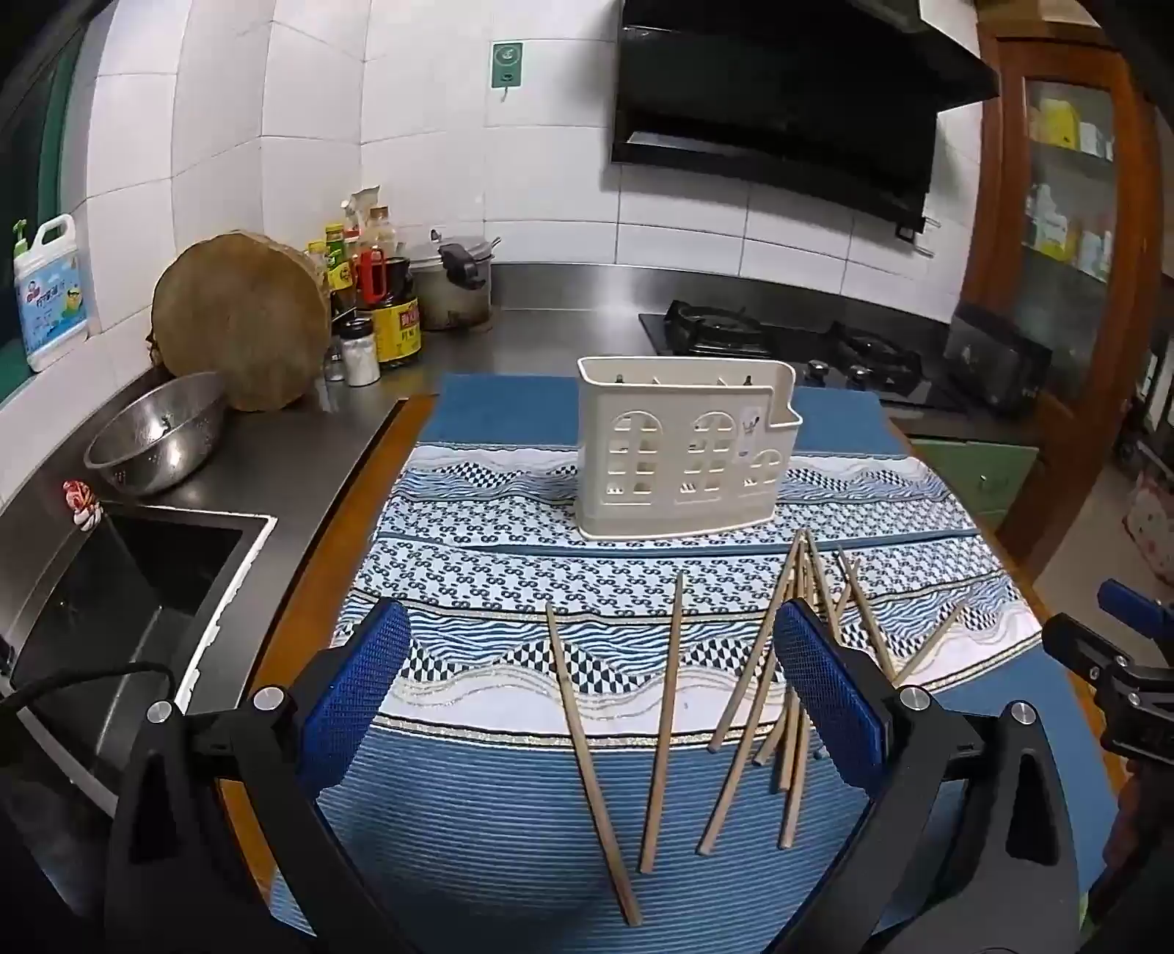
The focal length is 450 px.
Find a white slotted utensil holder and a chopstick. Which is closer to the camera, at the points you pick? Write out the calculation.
White slotted utensil holder: at (687, 445), depth ~ 34.6 cm
Chopstick: at (605, 842), depth ~ 18.9 cm
Comparison: 18.9 < 34.6
Answer: chopstick
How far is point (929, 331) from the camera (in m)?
1.11
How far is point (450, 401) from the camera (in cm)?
58.5
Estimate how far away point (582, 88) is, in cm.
77.2
